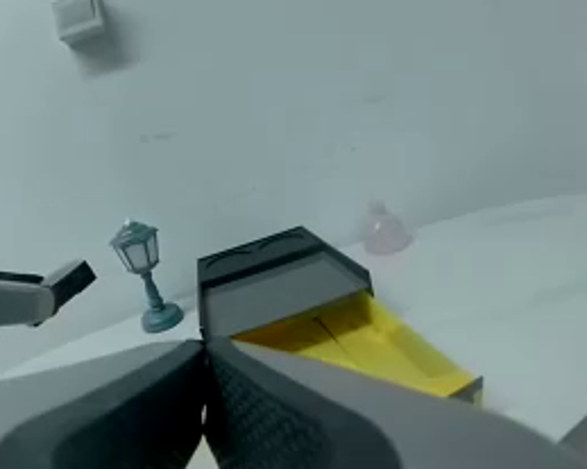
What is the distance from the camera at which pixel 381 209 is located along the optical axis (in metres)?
0.637

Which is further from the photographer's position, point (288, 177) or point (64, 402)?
point (288, 177)

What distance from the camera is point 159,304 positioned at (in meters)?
0.557

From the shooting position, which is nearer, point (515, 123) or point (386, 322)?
point (386, 322)

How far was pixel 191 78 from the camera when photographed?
572 millimetres

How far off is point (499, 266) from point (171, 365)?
0.510 meters

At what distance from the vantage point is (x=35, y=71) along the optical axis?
482 mm

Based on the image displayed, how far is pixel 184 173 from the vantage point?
1.996 ft

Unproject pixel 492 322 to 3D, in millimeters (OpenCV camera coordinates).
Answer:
(227, 103, 380)

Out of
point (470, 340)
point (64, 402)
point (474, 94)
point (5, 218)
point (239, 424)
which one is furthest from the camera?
point (474, 94)

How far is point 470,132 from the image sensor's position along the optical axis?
764 millimetres

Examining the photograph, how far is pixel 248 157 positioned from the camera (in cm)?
63.5

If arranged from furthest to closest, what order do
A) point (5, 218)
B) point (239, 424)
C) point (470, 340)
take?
point (5, 218)
point (470, 340)
point (239, 424)

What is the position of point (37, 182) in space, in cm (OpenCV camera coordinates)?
(-48.6, -8.6, 53.2)

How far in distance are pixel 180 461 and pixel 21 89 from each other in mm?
706

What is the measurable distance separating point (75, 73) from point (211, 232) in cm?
40.9

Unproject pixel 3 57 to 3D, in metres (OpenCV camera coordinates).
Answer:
(-0.558, -0.334, 0.455)

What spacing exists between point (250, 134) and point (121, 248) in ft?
1.038

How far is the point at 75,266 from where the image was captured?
0.234 m

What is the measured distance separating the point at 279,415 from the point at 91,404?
4.1 centimetres

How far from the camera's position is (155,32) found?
533mm

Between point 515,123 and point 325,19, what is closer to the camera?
point 325,19

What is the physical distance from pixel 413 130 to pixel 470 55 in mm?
253
